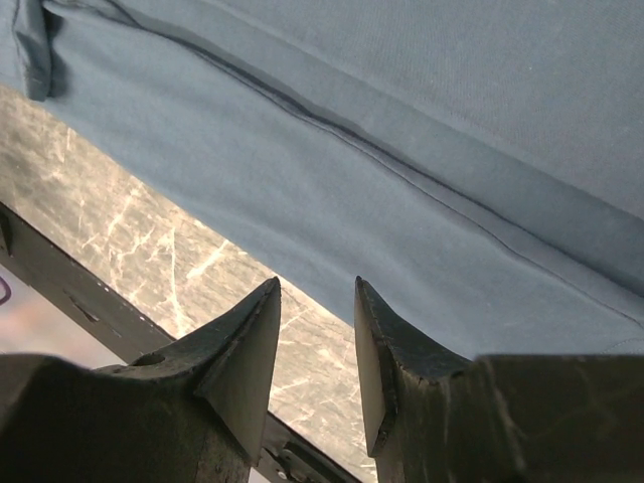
Between pixel (536, 148) and pixel (11, 185), the one closer to the camera is pixel (536, 148).
The Euclidean distance from pixel (11, 185) to pixel (478, 51) measures 0.475 metres.
Measured point to point, pixel (310, 37) and pixel (207, 108) are 0.083 metres apart.
Pixel (310, 37) is at a depth of 0.186 metres.
The camera's distance to pixel (272, 468) comes out to 0.428 metres.
Judging by eye, pixel (478, 51) is 0.156 metres from the camera.
From pixel (272, 468) to pixel (333, 304) it is 0.270 metres.
Pixel (333, 304) lies at roughly 0.266 metres from the camera.
